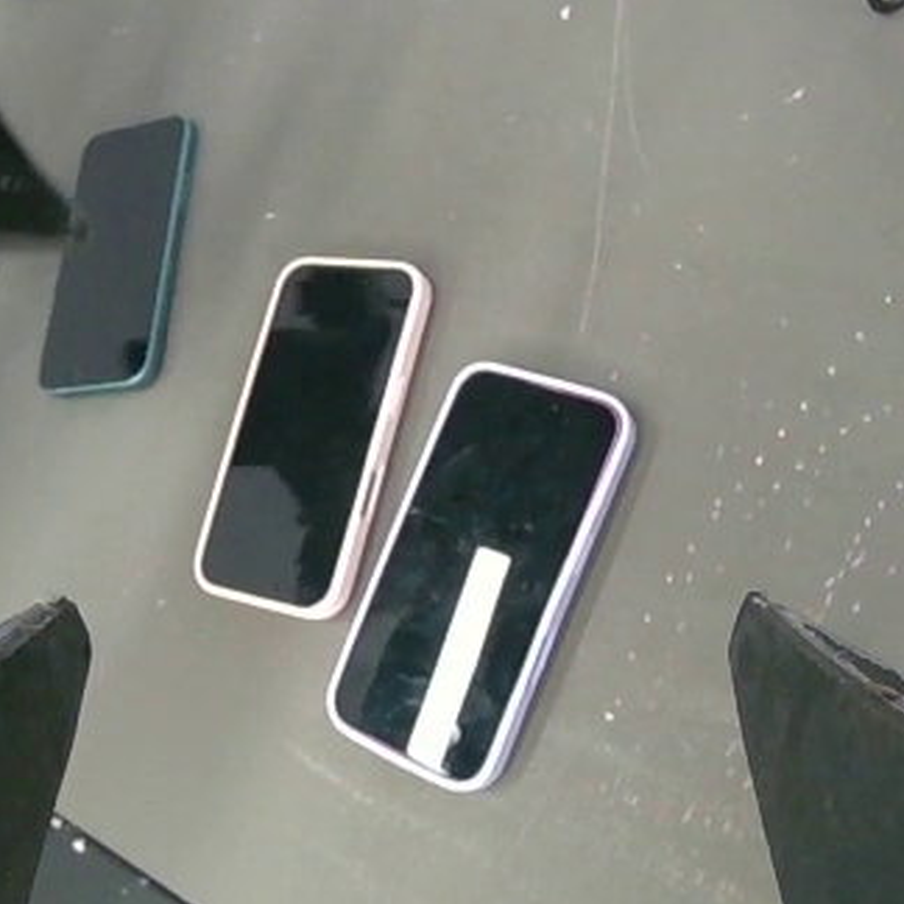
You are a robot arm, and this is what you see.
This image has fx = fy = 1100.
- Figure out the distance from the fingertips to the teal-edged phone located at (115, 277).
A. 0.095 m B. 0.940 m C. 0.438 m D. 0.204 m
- C
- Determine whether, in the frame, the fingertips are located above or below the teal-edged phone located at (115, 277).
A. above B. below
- B
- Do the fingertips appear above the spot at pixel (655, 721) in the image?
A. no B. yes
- B
